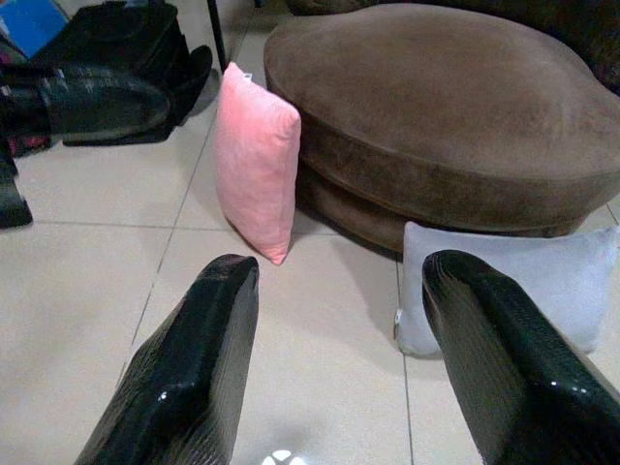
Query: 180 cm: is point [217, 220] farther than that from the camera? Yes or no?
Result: No
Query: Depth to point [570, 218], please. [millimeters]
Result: It's roughly 714 mm from the lens.
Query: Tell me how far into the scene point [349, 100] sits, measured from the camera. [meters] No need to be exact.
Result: Its depth is about 0.68 m.
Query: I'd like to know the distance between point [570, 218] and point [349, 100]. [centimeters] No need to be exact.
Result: Best guess: 46 cm.
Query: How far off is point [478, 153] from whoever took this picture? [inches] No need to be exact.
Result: 24 in or so.
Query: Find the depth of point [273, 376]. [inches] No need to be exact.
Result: 30 in, roughly.
